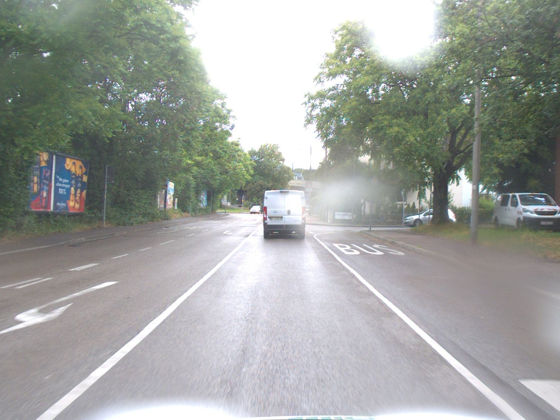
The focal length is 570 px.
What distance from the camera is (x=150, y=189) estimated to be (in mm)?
42212

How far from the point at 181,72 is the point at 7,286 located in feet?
28.5

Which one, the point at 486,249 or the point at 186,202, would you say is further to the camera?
the point at 186,202

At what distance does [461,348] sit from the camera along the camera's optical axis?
6.31 metres

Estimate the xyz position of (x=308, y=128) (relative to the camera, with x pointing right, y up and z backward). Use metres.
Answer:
(1.86, 4.96, -36.32)

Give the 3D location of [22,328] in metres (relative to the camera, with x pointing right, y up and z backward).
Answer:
(-3.20, -1.40, -7.19)

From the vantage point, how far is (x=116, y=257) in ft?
55.1

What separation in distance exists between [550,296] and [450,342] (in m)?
4.34

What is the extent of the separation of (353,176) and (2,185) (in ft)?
112

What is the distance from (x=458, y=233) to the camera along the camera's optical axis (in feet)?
87.8

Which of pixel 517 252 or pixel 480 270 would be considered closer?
pixel 480 270

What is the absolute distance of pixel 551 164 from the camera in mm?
30987

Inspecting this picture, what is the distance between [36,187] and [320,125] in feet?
53.8

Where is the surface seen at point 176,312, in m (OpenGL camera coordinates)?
(-1.49, -1.41, -8.22)

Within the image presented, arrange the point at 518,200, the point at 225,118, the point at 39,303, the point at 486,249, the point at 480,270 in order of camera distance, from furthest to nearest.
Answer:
1. the point at 225,118
2. the point at 518,200
3. the point at 486,249
4. the point at 480,270
5. the point at 39,303

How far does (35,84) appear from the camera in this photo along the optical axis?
57.2 ft

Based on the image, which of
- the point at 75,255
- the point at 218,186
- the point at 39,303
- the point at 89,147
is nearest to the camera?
the point at 39,303

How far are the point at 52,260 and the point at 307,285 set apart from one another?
795 cm

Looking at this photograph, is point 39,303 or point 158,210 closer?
point 39,303

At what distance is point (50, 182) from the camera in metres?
26.5

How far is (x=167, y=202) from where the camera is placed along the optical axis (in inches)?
2032

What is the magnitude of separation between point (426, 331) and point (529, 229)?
65.4 feet

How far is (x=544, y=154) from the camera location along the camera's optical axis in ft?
97.4
